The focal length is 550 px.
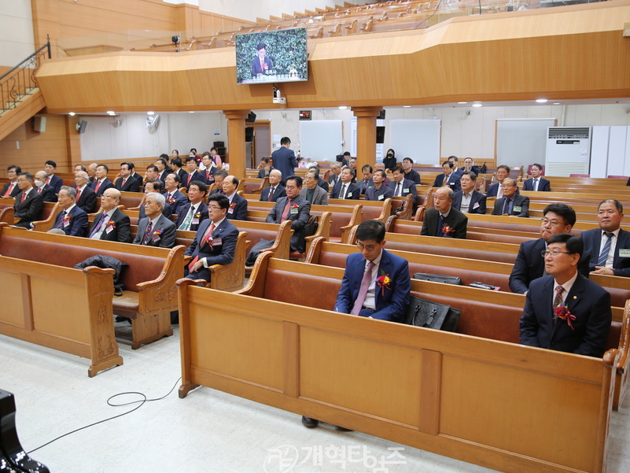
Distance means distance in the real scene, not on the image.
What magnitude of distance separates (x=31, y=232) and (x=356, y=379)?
4.30m

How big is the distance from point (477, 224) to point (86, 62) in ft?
33.6

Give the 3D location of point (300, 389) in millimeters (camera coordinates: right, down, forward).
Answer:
(-89, 966, 3467)

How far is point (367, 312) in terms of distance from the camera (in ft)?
11.7

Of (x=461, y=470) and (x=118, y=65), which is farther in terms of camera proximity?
(x=118, y=65)

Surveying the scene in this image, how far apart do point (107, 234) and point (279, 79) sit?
579 centimetres

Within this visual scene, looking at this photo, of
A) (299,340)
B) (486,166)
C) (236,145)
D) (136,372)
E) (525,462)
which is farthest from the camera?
(486,166)

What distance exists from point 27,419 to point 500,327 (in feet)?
10.4

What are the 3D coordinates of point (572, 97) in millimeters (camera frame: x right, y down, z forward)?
(3814, -2053, 8064)

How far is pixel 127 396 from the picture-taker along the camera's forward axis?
3964 millimetres

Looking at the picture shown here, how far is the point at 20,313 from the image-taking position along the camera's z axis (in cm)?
482

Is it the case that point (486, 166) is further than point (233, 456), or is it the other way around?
point (486, 166)

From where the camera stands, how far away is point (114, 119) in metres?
15.5

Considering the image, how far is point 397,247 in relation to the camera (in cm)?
554

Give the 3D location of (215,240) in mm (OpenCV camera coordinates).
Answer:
(-955, 38, 5253)

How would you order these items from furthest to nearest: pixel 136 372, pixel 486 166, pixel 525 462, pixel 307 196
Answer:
pixel 486 166, pixel 307 196, pixel 136 372, pixel 525 462

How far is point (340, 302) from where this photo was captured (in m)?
3.67

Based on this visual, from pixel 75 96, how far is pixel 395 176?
8224mm

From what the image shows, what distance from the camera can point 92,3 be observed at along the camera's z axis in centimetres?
1453

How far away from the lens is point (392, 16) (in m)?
10.3

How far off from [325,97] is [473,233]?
5534 mm

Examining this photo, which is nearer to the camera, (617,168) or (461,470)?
(461,470)

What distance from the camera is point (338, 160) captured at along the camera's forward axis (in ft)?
43.5
